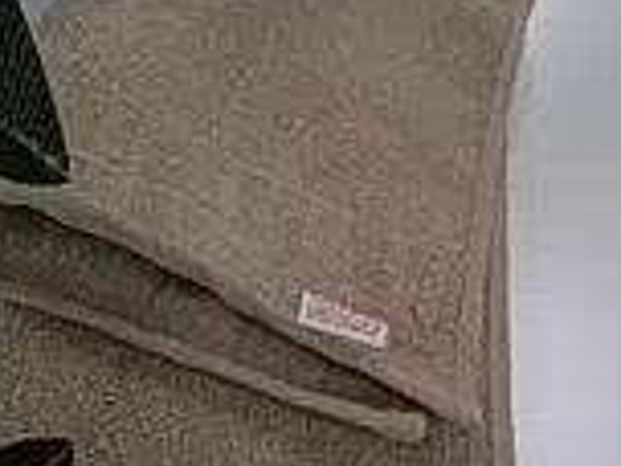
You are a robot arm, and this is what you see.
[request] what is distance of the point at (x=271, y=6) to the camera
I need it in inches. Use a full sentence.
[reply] From where the picture was taken, the point at (x=271, y=6) is about 13.5 in away.
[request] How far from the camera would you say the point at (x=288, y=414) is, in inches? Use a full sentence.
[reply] From the viewpoint of this photo, the point at (x=288, y=414) is 9.9 in away.
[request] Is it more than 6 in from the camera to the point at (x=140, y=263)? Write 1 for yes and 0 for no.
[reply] 1
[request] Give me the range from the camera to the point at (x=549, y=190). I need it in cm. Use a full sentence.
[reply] From the lens, the point at (x=549, y=190) is about 38.5 cm away.
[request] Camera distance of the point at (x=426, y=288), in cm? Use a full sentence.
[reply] From the lens, the point at (x=426, y=288) is about 29.2 cm away.
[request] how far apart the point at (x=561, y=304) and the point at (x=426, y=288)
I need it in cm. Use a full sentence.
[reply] The segment joining the point at (x=561, y=304) and the point at (x=426, y=288) has a length of 8.1 cm.
